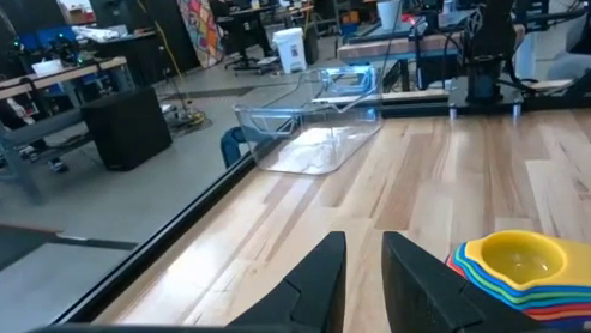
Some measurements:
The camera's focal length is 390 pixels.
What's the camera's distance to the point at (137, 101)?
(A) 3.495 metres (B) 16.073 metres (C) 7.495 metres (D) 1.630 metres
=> (A)
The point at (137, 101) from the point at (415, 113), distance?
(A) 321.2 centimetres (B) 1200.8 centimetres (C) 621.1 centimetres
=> (A)
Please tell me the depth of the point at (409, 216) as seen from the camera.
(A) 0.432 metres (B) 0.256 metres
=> (A)
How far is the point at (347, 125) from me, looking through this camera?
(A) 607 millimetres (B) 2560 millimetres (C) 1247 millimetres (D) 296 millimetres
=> (A)
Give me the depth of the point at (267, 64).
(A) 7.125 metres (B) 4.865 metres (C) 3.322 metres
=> (B)
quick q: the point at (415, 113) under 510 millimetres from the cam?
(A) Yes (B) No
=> (B)
